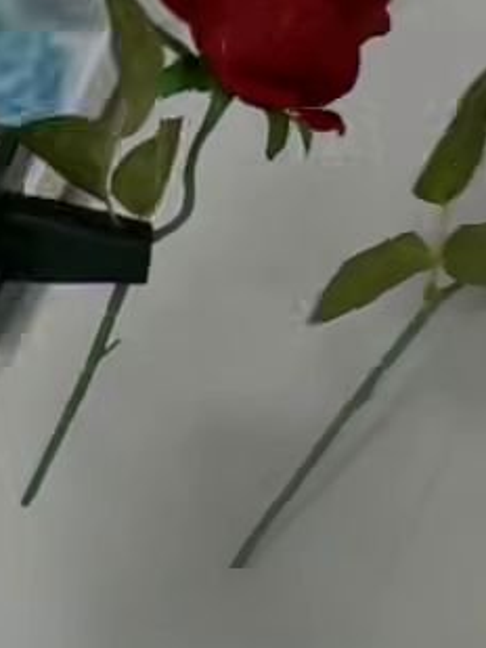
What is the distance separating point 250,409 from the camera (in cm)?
44.9

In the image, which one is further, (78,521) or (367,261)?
(78,521)

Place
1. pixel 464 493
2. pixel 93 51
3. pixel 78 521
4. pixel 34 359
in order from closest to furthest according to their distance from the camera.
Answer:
pixel 464 493 < pixel 78 521 < pixel 34 359 < pixel 93 51

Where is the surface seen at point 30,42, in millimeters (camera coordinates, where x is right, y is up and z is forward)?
(-189, 248, 784)

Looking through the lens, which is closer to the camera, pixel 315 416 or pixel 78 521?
pixel 315 416

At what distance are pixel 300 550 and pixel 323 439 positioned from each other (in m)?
0.055

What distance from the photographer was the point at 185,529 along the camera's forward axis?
0.452 meters

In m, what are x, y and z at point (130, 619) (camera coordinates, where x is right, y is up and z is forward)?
(-0.064, -0.169, 0.456)

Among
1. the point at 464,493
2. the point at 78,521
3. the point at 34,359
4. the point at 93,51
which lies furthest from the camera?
the point at 93,51

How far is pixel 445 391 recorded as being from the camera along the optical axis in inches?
14.12

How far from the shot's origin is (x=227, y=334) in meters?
0.491

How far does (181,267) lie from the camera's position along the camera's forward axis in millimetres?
554

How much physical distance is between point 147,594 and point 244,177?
0.867 ft

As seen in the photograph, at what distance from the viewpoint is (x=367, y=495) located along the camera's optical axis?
0.367 metres

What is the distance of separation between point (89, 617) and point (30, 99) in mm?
472

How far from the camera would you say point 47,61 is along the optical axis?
793mm

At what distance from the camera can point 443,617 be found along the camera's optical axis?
31.5 cm

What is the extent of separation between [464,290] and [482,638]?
0.154 m

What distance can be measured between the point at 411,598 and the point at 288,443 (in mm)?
114

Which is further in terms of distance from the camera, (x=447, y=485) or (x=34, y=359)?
(x=34, y=359)

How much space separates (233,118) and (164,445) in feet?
0.747

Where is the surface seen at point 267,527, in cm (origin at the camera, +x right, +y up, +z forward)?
(1.2, -10.2, 40.5)

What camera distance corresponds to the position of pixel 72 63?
79.9cm
